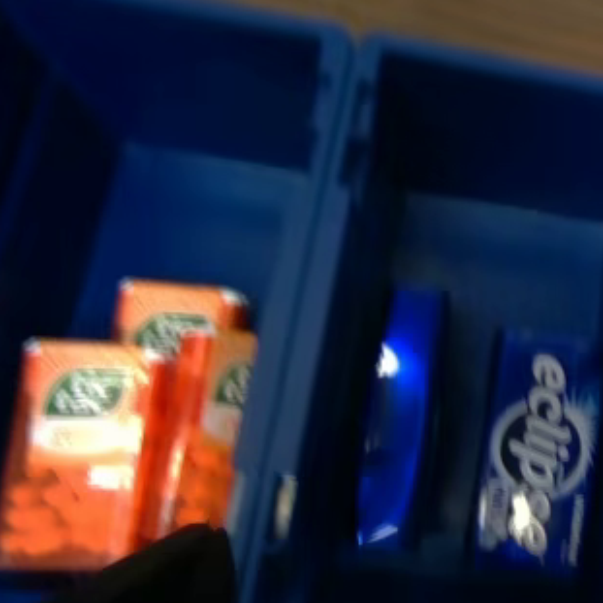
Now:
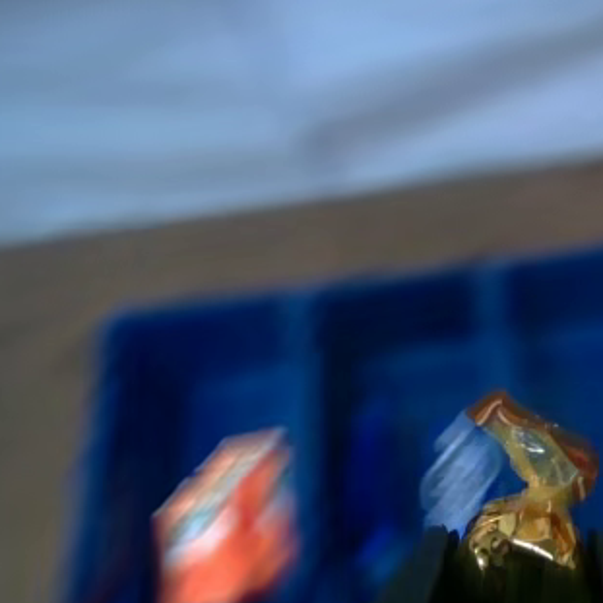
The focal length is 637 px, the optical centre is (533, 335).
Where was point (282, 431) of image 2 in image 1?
[237, 299]
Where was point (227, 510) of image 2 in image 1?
[121, 415]
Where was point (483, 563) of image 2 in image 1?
on the gripper
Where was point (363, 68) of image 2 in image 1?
out of view
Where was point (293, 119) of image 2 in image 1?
out of view
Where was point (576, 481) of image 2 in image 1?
on the gripper
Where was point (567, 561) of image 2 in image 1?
on the gripper
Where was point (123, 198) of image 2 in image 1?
out of view
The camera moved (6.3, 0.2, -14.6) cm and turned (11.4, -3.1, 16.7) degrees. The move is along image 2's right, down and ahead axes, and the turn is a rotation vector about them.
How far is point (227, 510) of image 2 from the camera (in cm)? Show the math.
Match in image 1: (121, 415)
Lens distortion: small
Without the rotation = (121, 415) rotated by (-11.4, 3.1, -16.7) degrees = (203, 659)
Parallax in y = 659 - 510 = 149 px
Pixels from centre = 659 - 335 = 324 px
Depth = (focal length · move down - pixels from centre · move ahead) / parallax = (637 · 0.2 - 324 · (-14.6)) / 149 = (127.4 - (-4730.4)) / 149 = 4857.8 / 149 = 32.6 cm
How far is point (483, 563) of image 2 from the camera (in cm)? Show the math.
Match in image 1: it moves with the camera, so can't triangulate
Depth ≈ 8.0 cm
